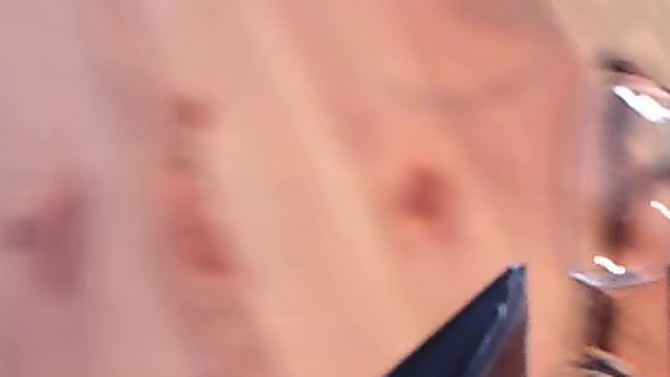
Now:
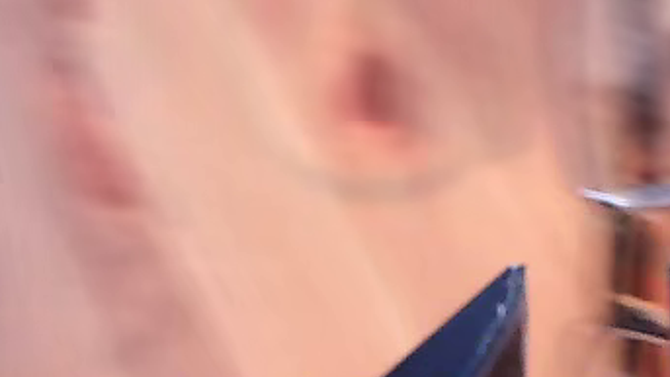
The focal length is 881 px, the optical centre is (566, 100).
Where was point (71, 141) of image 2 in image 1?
[182, 220]
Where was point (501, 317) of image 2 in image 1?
on the gripper
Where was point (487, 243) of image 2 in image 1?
hidden
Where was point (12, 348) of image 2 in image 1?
out of view
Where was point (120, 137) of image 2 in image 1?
[223, 219]
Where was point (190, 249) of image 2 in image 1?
[270, 307]
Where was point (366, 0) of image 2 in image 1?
[428, 130]
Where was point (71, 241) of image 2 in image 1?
[170, 298]
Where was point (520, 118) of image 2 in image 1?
[532, 220]
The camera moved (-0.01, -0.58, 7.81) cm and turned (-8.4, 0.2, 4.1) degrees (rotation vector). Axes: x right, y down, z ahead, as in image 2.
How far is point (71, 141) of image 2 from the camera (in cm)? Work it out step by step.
Same point in image 1: (182, 220)
Lens distortion: small
With the camera's turn undone = (182, 220) rotated by (8.4, -0.2, -4.1) degrees = (188, 117)
Parallax in x = 188 - 71 = 117 px
Pixels from centre = 188 - 566 = -378 px
Depth = (focal length * move right - pixels from centre * move ahead) / parallax = (881 * (-0.01) - (-378) * 7.81) / 117 = (-8.81 - (-2952.18)) / 117 = 2943.37 / 117 = 25.2 cm
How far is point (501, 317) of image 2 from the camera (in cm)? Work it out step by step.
Same point in image 1: it moves with the camera, so can't triangulate
Depth by eye ~ 11.3 cm
